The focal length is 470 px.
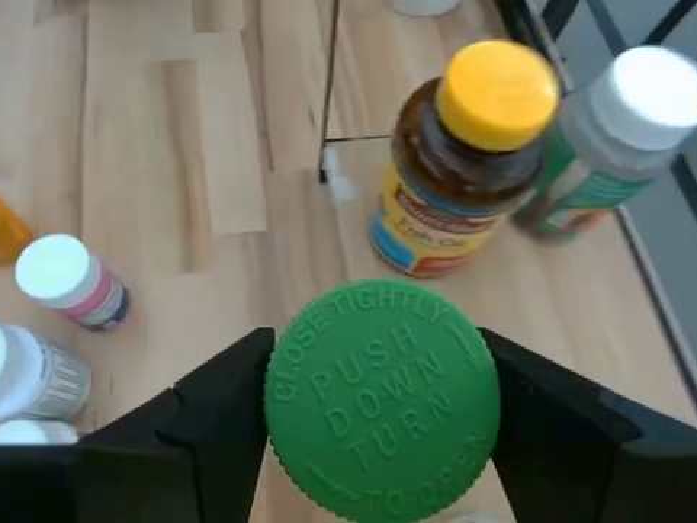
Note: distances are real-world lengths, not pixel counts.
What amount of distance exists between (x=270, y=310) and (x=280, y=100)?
0.612 feet

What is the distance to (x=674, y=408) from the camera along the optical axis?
288mm

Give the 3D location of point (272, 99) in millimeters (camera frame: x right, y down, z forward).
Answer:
(-66, -139, 404)

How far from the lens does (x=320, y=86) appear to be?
416 mm

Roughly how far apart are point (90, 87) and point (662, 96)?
0.407m

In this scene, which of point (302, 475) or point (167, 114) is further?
point (167, 114)

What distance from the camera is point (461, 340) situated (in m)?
0.087

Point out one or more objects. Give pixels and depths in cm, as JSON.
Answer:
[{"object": "white-capped bottle", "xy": [619, 138], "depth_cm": 23.7}]

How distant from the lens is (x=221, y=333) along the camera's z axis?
322 mm

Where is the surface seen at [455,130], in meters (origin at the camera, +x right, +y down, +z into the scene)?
(0.044, -0.054, 0.197)

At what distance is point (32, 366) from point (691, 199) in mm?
1668

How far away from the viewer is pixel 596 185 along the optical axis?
260 mm

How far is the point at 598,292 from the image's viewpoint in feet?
1.026

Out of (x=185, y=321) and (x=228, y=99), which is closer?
(x=185, y=321)

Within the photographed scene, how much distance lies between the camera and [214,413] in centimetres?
6.5

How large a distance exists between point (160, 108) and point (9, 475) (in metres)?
0.406

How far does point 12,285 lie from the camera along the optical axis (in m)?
0.319

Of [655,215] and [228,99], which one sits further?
[655,215]
